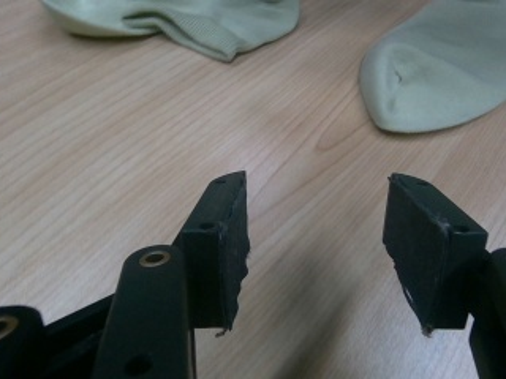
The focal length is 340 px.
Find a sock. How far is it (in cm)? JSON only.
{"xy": [222, 27], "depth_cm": 18.7}
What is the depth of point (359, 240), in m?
0.13
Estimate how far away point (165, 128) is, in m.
0.16
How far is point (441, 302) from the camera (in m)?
0.07
